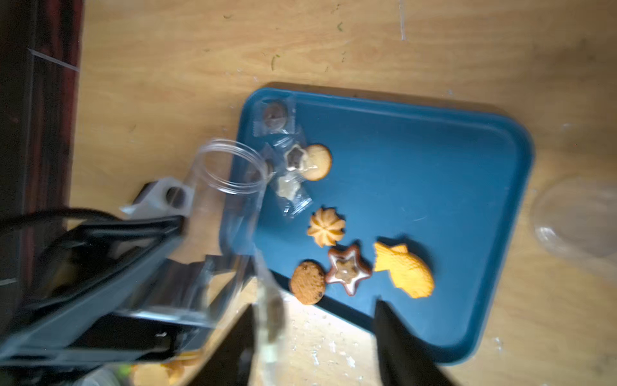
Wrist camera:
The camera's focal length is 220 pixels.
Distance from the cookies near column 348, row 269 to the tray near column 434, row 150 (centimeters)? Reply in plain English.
That's roughly 14.0 cm.
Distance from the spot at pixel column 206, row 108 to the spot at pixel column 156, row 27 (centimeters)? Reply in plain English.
That's roughly 18.2 cm.
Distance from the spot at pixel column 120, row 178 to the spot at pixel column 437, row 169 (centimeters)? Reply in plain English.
That's roughly 51.5 cm.
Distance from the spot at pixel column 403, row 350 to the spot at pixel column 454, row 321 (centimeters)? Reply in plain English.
That's roughly 18.6 cm.
